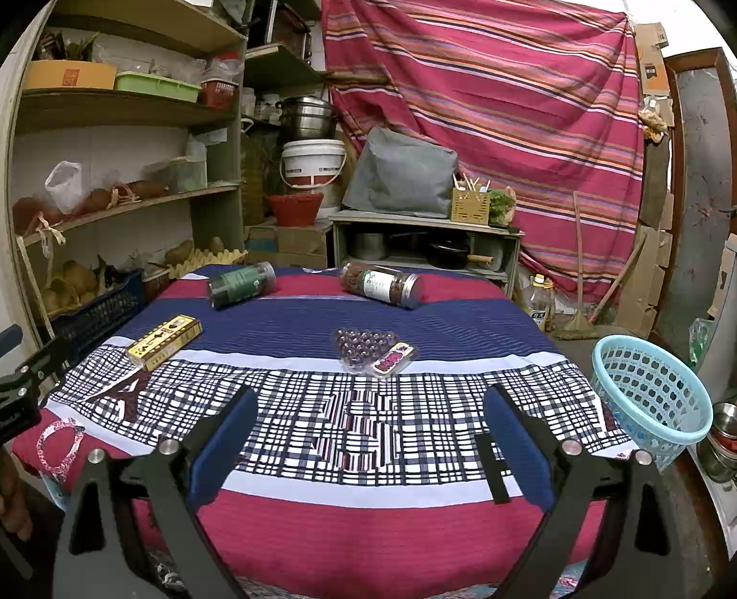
Q1. From where this photo was taken, how far away is the surface at column 567, row 431, in mm? Answer in JSON.
A1. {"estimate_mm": 219}

Q2. Can you tell how far the yellow-brown box at column 164, row 341 is from the camera, in mm? Answer in JSON.
A2. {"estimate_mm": 332}

Q3. Which is more close to camera, the low stand at column 425, row 238 or the green label at column 242, row 283? Answer in JSON.
A3. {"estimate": "green label"}

Q4. Work out how far the white label at column 382, row 285 is from the camera's viewpoint. Use mm. Answer in JSON.
A4. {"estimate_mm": 486}

Q5. If you measured from the camera, would the surface at column 435, row 481 or the striped curtain at column 487, row 109 be closer? Answer in JSON.
A5. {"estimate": "surface at column 435, row 481"}

Q6. What is the depth value of the surface at column 487, row 164, in mm? Answer in JSON.
A6. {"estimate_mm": 1271}

Q7. How far off is the green label at column 242, row 283 from the yellow-brown box at column 164, row 341, in mm? Answer in JSON.
A7. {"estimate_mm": 188}

